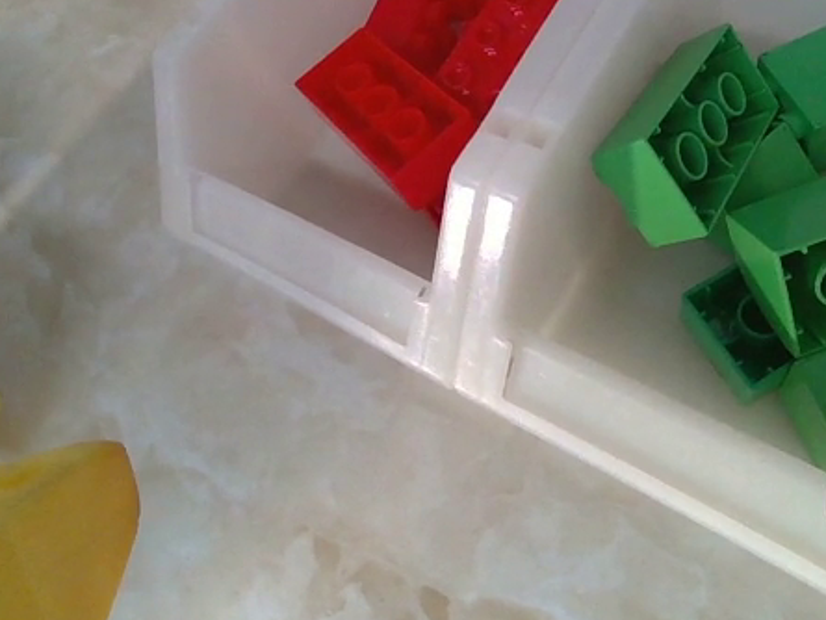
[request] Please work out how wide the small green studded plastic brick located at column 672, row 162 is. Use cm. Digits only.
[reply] 3.5
